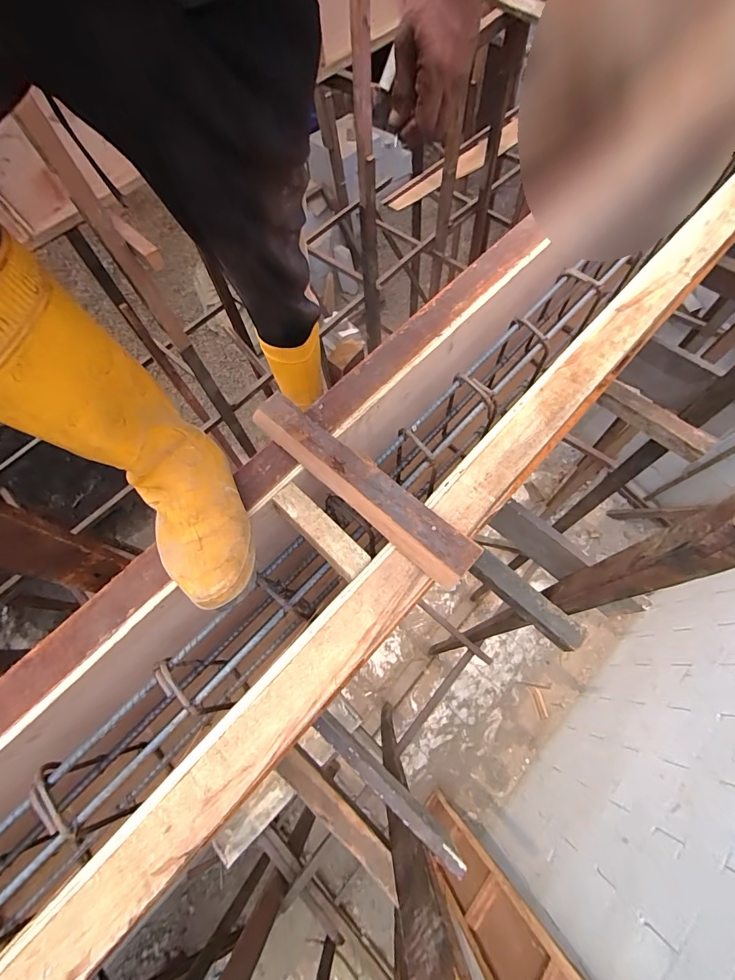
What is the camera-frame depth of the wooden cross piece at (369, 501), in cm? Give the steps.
Opposite edges: (260, 405), (466, 571)
True span across the view ≈ 34.8 cm
Span in the image = √((466 - 260)² + (571 - 405)²) = 265 px
Focal length ≈ 410 px
Depth = focal length · true span / span in the image = 410 · 34.8 / 265 = 53.8 cm
